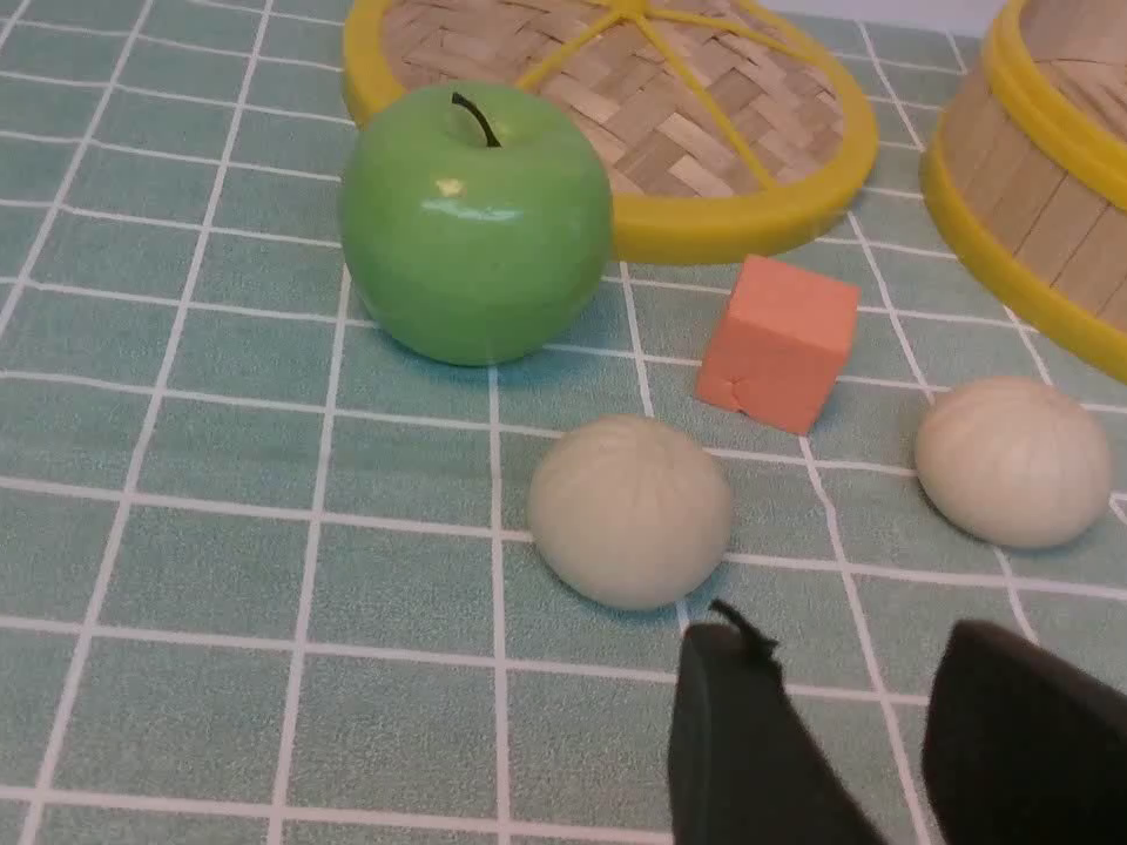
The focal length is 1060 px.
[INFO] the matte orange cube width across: 37 mm.
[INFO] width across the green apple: 76 mm.
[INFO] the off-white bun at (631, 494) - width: 48 mm.
